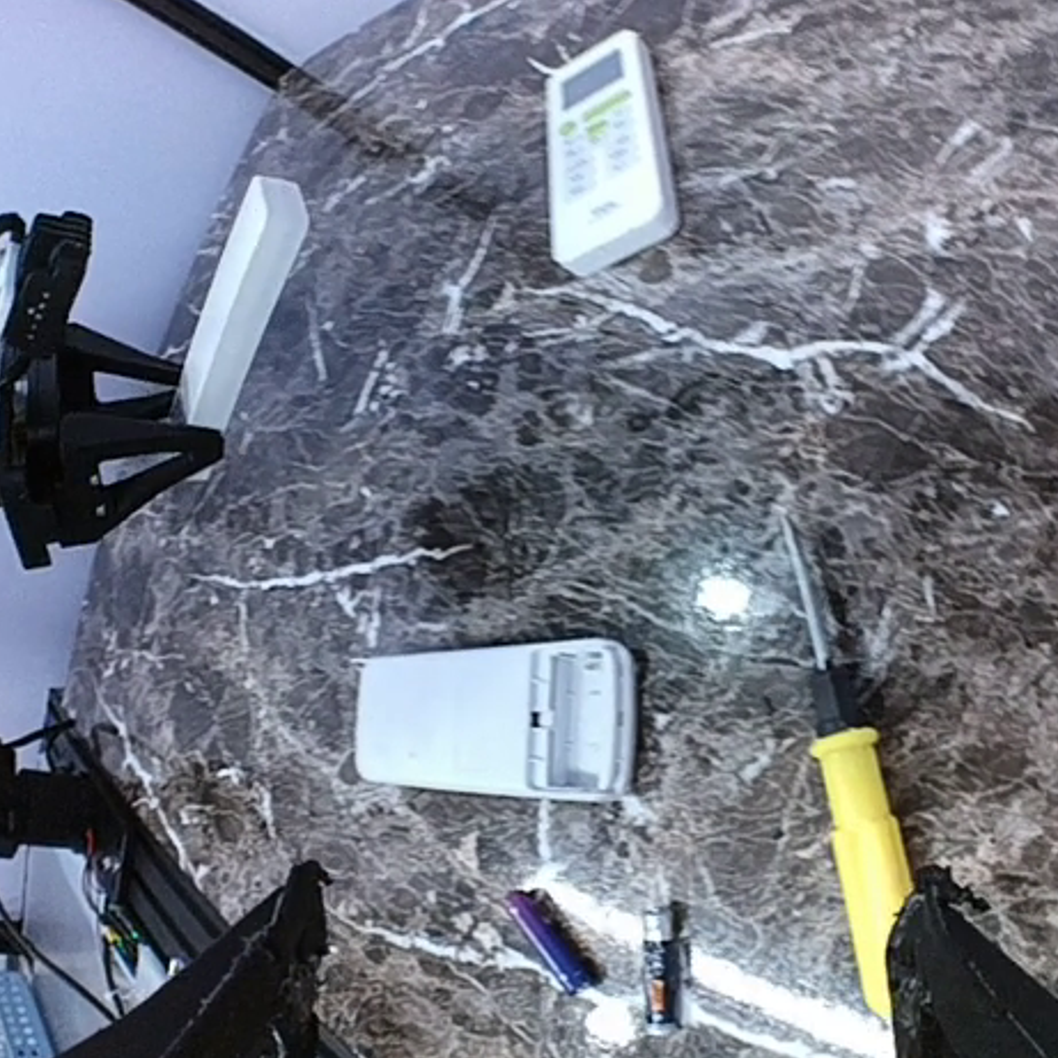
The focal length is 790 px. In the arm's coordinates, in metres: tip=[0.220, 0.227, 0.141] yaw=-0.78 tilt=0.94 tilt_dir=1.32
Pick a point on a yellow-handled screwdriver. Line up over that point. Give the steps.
Yellow-handled screwdriver: at (870, 861)
Spot straight below the gripper: (869, 856)
Error right in the image ≈ 0.000 m
Error up in the image ≈ -0.001 m
Image right, in the arm's axes = (cos(yaw), sin(yaw)) = (cos(-0.78), sin(-0.78)) = (0.711, -0.703)
Image up, in the arm's axes = (-sin(yaw), cos(yaw)) = (0.703, 0.711)
Move = error right × image right + error up × image up = 0.000 × (0.711, -0.703) + (-0.001) × (0.703, 0.711) = (-0.001, -0.001) m
Target = tip + move = (0.220, 0.227) + (-0.001, -0.001) = (0.219, 0.226) m
Distance to move = √((-0.001)² + (-0.001)²) = 0.001 m
Lined up before the move (within 0.02 m)? 0.001 < 0.02, so yes
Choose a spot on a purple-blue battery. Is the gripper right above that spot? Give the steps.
Purple-blue battery: at (570, 969)
Spot straight below the gripper: (869, 856)
Error right in the image ≈ -0.106 m
Error up in the image ≈ -0.041 m
Image right, in the arm's axes = (cos(yaw), sin(yaw)) = (cos(-0.78), sin(-0.78)) = (0.711, -0.703)
Image up, in the arm's axes = (-sin(yaw), cos(yaw)) = (0.703, 0.711)
Move = error right × image right + error up × image up = -0.106 × (0.711, -0.703) + (-0.041) × (0.703, 0.711) = (-0.104, 0.045) m
Target = tip + move = (0.220, 0.227) + (-0.104, 0.045) = (0.116, 0.272) m
Distance to move = √((-0.104)² + 0.045²) = 0.113 m
Lined up (within 0.02 m)? 0.113 ≥ 0.02, so no
